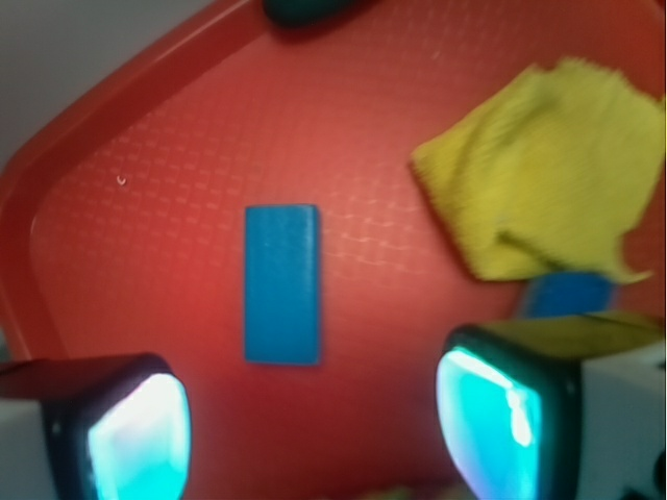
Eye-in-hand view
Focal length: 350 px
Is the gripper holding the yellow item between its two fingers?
No, the yellow item is lying on the tray and isn't between the fingers.
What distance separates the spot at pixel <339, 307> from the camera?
14.3 cm.
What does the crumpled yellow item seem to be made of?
It seems to be made of fabric.
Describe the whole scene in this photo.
A red tray with a textured surface holds a blue rectangular block, a crumpled yellow cloth and another blue object partly hidden near the cloth. Part of a dark green object shows at the top edge. Two gripper fingers with glowing cyan pads reach in from the lower left and lower right.
